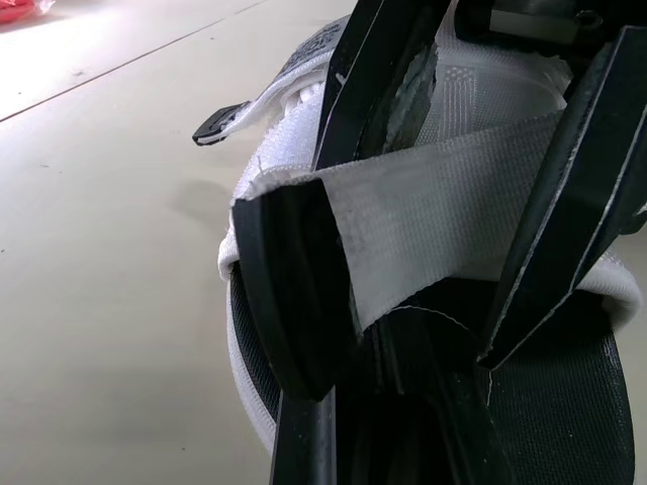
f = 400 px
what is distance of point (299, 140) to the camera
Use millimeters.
About 89 millimetres.
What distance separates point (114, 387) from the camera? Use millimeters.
About 96 millimetres.
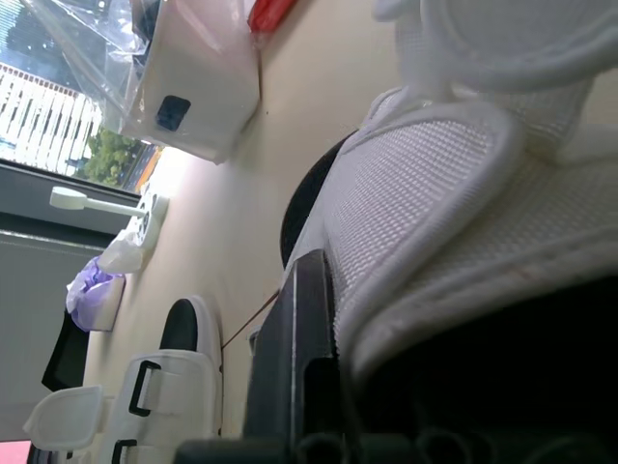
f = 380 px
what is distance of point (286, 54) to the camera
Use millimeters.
About 347 millimetres.
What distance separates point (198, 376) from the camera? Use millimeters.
About 268 millimetres.
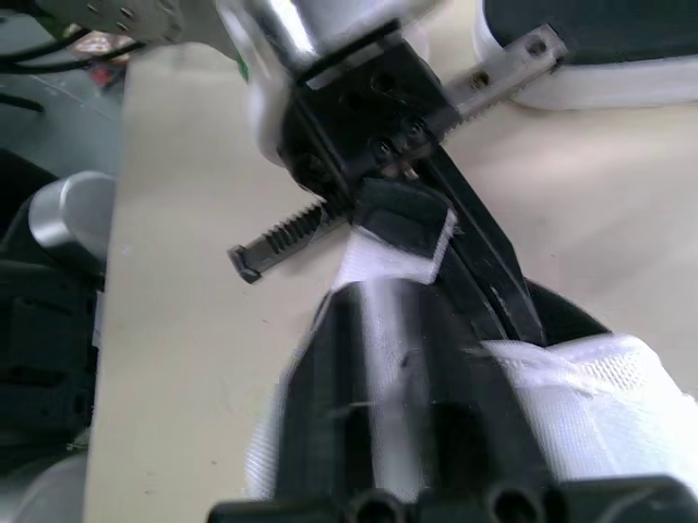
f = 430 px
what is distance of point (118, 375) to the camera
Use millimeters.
About 169 millimetres.
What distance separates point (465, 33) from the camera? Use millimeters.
About 190 millimetres.
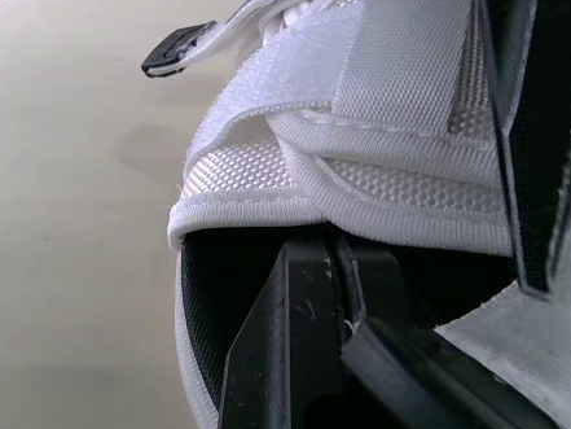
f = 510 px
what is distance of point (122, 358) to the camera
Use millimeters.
About 100 millimetres.
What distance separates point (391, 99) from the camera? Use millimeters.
About 79 millimetres.
